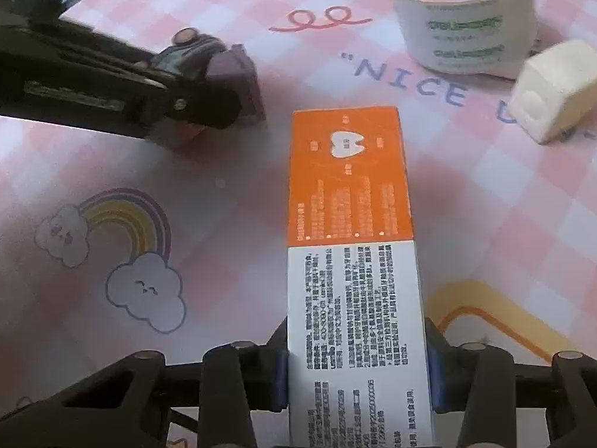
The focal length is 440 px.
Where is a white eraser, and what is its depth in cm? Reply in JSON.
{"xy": [561, 84], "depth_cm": 19.4}
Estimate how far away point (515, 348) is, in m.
0.177
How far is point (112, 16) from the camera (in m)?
0.277
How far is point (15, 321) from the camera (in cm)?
17.2
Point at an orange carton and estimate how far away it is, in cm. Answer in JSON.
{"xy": [358, 379], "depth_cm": 10.6}
